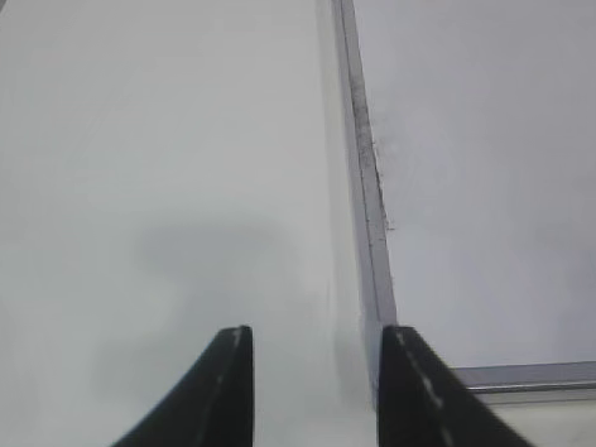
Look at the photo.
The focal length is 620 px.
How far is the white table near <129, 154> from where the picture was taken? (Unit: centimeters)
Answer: 47.1 cm
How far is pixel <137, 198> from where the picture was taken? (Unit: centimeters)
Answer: 44.2 cm
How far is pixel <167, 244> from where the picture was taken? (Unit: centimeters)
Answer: 41.4 cm
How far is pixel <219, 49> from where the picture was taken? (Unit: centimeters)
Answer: 54.4 cm
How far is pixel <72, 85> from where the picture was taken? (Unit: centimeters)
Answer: 52.9 cm
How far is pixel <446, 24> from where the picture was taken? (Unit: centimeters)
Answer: 52.6 cm
